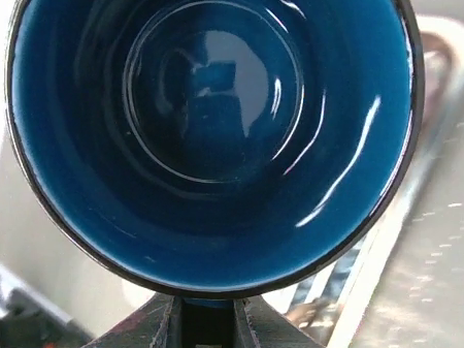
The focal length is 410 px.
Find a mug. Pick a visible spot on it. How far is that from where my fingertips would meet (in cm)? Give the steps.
Where the fingertips would meet: at (210, 275), depth: about 14.9 cm
Mug: at (214, 124), depth: about 14.7 cm
Forward = object depth - fingertip depth = 14.7 - 14.9 = -0.2 cm
Right of the fingertips: about 0.2 cm
Down from the fingertips: about -5.5 cm
Total distance = sqrt(forward^2 + right^2 + down^2) = sqrt((-0.2)^2 + 0.2^2 + (-5.5)^2) = 5.5 cm
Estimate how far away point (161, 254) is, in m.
0.12
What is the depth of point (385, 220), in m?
0.32
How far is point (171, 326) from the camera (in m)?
0.09
